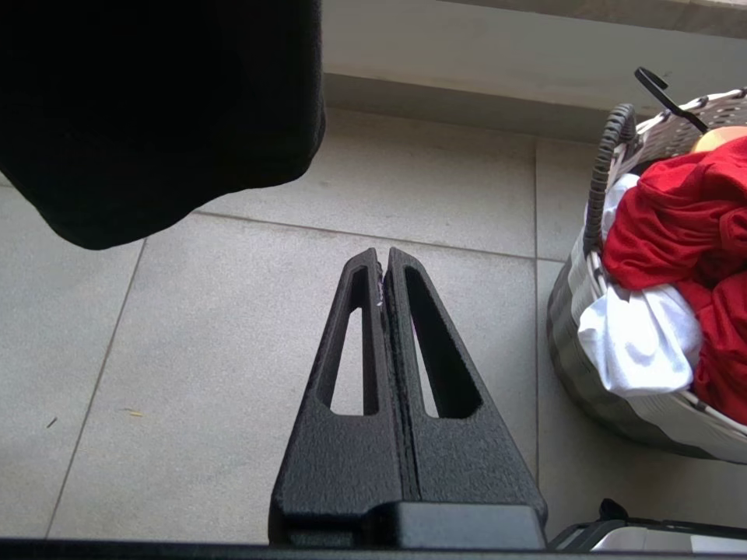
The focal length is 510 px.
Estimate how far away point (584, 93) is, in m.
0.78
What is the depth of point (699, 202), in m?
0.37
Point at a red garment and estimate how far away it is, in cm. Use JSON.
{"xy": [731, 201], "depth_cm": 35.9}
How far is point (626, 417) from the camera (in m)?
0.52
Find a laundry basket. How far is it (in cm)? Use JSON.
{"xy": [669, 421], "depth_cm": 43.7}
